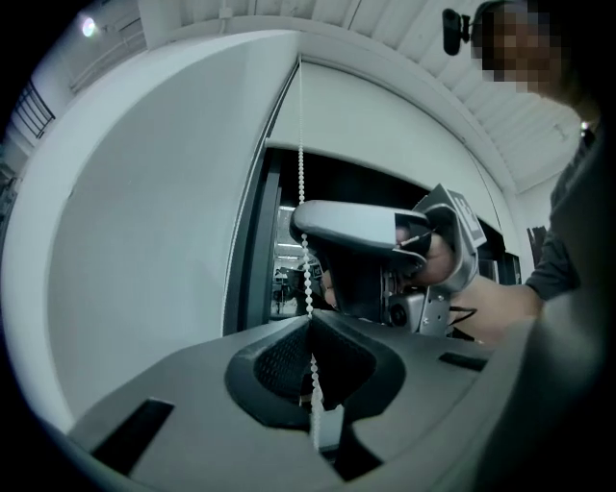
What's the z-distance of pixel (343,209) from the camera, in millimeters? 100
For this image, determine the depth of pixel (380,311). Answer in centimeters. 12.1
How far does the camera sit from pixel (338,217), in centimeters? 10.0
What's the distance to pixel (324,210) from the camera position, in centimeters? 10.1
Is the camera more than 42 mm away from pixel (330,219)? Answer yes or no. yes
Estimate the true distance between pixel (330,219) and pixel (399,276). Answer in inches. 3.5
